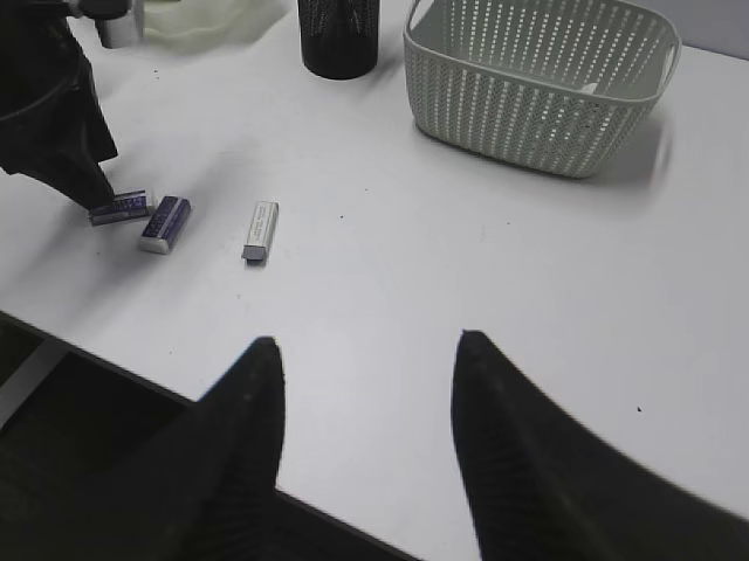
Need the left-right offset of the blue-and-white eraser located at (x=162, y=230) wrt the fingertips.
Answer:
Left by 0.146 m
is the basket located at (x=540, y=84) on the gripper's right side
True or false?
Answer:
True
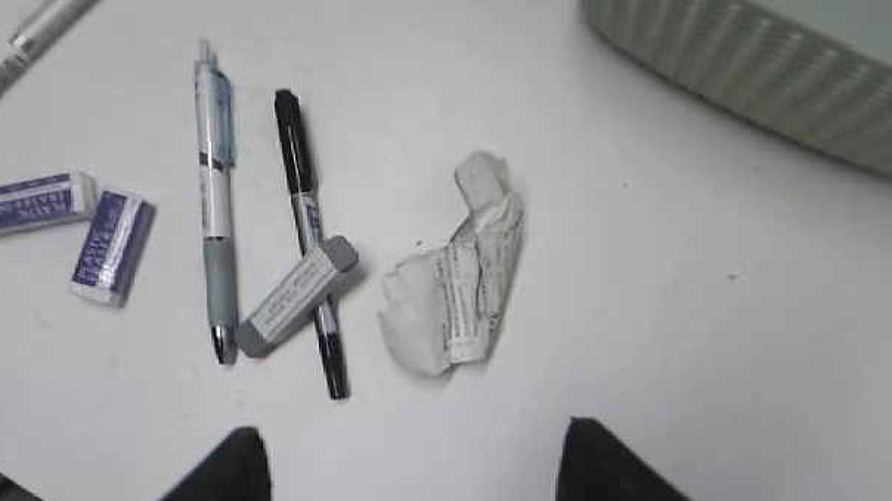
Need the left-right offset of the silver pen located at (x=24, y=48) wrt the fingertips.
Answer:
Left by 0.171 m
